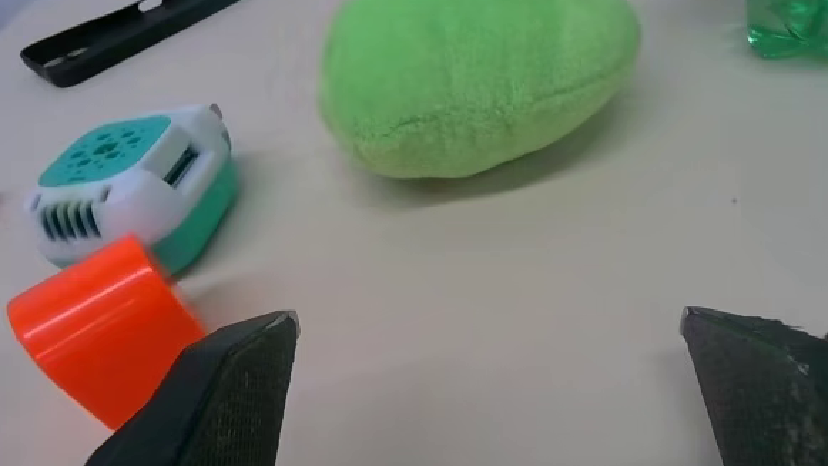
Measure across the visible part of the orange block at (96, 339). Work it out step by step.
True span: about 3.7 cm
Endpoints: (47, 376), (169, 285)
Span in pixels = sqrt((169 - 47)^2 + (376 - 285)^2) = 152 px
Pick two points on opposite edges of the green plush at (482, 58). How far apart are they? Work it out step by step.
True span: about 10.1 cm
Endpoints: (320, 95), (638, 24)
Span in pixels = sqrt((638 - 320)^2 + (95 - 24)^2) = 326 px
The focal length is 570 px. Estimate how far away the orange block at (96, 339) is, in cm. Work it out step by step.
Depth = focal length * true span / span in pixels = 570 * 3.7 / 152 = 13.9 cm
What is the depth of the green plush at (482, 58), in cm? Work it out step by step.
Depth = focal length * true span / span in pixels = 570 * 10.1 / 326 = 17.7 cm
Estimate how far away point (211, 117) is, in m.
0.21
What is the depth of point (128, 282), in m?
0.14
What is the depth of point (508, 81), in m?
0.16
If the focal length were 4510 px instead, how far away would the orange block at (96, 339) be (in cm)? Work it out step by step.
Depth = focal length * true span / span in pixels = 4510 * 3.7 / 152 = 109.8 cm
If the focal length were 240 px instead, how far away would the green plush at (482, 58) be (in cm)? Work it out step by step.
Depth = focal length * true span / span in pixels = 240 * 10.1 / 326 = 7.4 cm
